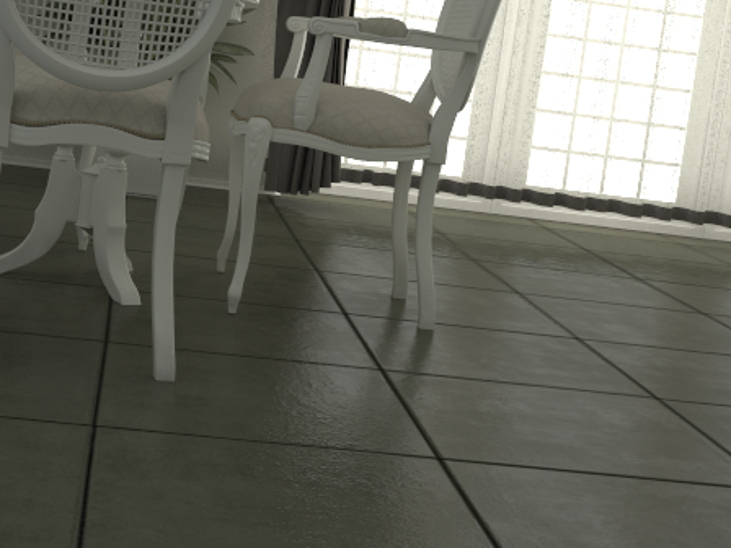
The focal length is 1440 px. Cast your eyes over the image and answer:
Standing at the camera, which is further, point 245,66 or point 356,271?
point 245,66

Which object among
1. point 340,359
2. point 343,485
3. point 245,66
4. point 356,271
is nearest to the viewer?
point 343,485

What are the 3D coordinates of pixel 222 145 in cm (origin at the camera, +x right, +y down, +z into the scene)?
(-60, -54, 599)

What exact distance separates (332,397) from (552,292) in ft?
5.86

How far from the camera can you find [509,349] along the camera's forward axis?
3.51 meters

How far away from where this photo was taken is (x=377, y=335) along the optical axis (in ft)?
11.4

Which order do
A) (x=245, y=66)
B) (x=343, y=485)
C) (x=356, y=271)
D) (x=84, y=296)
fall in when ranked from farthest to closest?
(x=245, y=66)
(x=356, y=271)
(x=84, y=296)
(x=343, y=485)

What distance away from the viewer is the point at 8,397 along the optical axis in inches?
98.4

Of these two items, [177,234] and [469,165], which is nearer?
[177,234]

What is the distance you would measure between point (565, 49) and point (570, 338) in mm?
2547

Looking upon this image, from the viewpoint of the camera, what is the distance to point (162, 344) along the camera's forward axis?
2747 millimetres

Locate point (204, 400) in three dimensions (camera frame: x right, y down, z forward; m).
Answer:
(-0.29, 0.23, 2.66)

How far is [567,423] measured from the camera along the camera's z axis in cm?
288

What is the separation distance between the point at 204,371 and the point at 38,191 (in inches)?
97.5

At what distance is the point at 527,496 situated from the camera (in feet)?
7.75

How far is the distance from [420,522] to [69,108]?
3.37 feet

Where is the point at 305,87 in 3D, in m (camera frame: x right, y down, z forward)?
(-0.14, -0.44, 3.40)

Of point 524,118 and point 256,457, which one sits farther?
point 524,118

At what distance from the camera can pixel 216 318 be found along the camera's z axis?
133 inches

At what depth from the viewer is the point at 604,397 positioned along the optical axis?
315cm

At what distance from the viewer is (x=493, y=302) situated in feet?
13.6

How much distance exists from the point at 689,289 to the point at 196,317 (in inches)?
85.6

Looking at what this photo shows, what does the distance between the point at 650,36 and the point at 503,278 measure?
1.96 meters
